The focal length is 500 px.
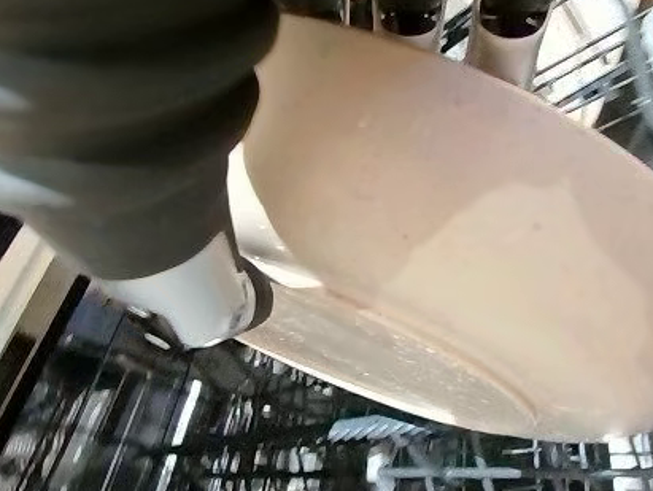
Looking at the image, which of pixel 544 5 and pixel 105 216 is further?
pixel 544 5

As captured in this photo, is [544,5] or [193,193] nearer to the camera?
[193,193]

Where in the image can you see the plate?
(517,280)

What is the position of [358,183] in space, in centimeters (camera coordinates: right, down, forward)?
(0.6, -1.1, 9.0)

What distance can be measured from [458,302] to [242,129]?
0.051m

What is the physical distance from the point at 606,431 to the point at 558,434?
0.065ft

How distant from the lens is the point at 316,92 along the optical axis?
8.5 cm

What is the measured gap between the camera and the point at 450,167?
3.33 inches

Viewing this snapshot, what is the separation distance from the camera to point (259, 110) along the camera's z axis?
90 mm

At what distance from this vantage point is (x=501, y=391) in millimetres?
110

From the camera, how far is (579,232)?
0.281ft

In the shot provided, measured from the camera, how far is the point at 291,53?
0.084 meters

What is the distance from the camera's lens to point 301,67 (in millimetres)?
85

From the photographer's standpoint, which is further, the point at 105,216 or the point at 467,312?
the point at 467,312

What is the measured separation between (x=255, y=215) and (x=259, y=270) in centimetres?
1.5

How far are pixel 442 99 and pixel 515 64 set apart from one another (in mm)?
40

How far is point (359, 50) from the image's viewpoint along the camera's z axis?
0.081 metres

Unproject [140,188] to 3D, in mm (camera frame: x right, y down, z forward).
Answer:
(-22, -7, 61)
